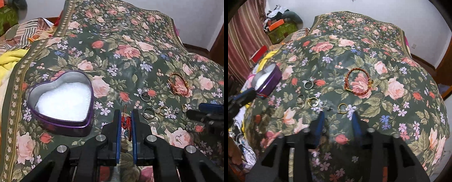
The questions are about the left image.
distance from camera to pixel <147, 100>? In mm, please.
229 mm or so.
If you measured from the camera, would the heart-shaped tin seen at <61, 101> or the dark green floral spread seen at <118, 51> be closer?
The heart-shaped tin is closer to the camera.
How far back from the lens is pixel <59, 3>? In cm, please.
Roughly 115.3 cm from the viewpoint.
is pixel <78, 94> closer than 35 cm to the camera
yep
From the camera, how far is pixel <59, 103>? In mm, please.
Depth: 168 mm.
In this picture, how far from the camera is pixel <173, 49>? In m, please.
Close to 0.590 m.
